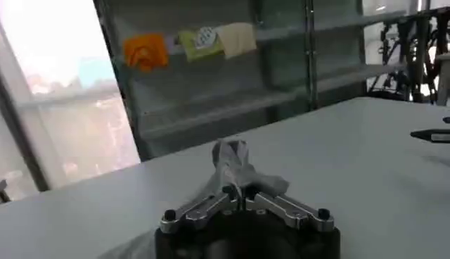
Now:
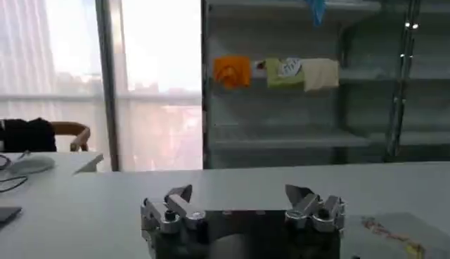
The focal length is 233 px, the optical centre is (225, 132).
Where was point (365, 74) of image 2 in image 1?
[277, 32]
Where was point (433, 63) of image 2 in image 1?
[332, 13]
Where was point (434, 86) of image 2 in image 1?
[336, 35]
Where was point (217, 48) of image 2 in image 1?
[125, 29]
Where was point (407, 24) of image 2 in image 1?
out of view
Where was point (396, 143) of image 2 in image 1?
[315, 92]
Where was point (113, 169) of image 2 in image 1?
[40, 190]
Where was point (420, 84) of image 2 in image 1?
[326, 34]
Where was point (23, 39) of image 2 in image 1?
out of view
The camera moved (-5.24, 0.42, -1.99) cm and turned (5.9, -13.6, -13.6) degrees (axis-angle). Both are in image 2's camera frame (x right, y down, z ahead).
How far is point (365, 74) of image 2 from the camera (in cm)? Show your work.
Same point in image 1: (277, 32)
Lens distortion: small
Corrected for the turn = (277, 32) rotated by (-5.9, 13.6, 13.6) degrees = (357, 73)
Shift in x = 357 - 365 = -8 px, too small to triangulate
Estimated depth ≈ 122.6 cm
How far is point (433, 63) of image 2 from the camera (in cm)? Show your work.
Same point in image 1: (332, 13)
Lens distortion: small
Corrected for the turn = (332, 13) rotated by (-5.9, 13.6, 13.6) degrees = (429, 63)
Shift in x = 429 - 433 = -4 px, too small to triangulate
Estimated depth ≈ 159.5 cm
